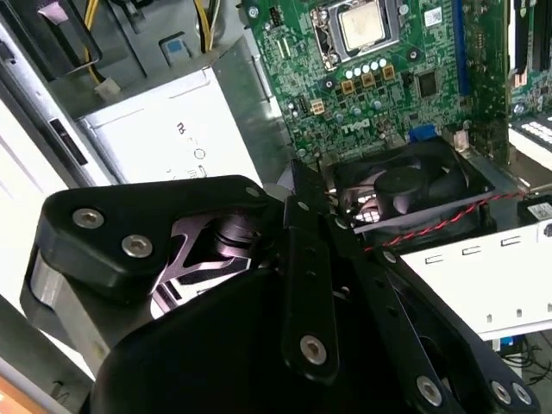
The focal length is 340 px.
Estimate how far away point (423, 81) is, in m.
0.303
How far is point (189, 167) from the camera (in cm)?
19.9
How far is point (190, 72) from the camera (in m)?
0.176
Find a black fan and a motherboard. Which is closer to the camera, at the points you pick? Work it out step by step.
Black fan: at (417, 185), depth ~ 23.5 cm
Motherboard: at (371, 75), depth ~ 29.5 cm
Comparison: 23.5 < 29.5
Closer to the camera: black fan
